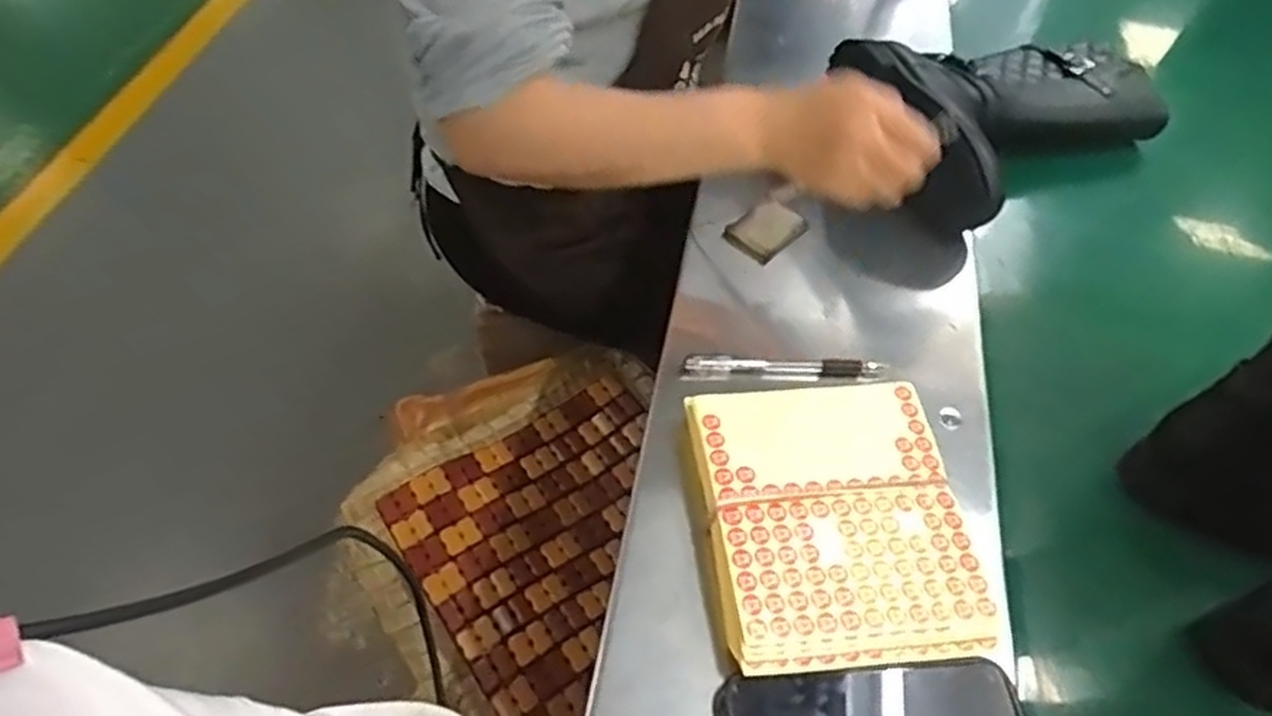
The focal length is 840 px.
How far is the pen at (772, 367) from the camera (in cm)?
61.7
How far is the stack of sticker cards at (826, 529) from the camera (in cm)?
52.6
